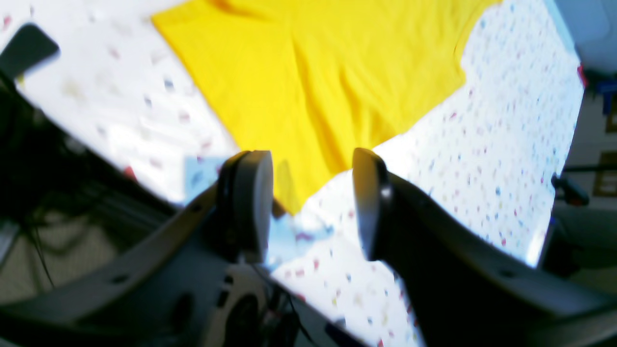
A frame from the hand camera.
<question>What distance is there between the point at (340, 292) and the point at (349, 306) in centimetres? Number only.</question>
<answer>2.2</answer>
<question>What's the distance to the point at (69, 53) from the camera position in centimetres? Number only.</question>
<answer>18.2</answer>
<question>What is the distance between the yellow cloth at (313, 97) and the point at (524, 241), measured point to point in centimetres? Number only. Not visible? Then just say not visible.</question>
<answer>45.6</answer>
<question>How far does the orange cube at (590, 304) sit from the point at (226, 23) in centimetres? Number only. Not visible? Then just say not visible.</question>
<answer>not visible</answer>
